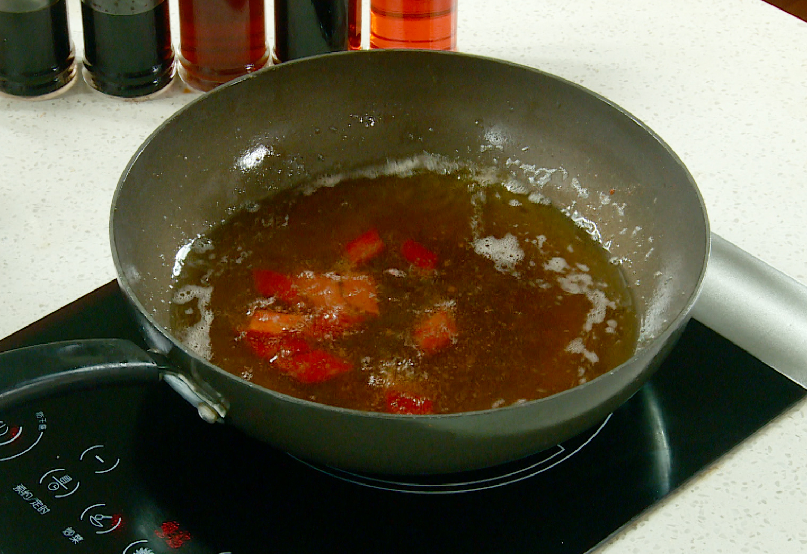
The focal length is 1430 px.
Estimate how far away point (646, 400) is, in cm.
76.3
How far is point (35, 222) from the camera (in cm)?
85.4
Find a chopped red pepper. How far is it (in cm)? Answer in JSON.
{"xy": [316, 367], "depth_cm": 75.1}
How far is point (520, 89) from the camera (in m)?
0.88
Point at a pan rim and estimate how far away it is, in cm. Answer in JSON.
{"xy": [399, 416], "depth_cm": 63.1}
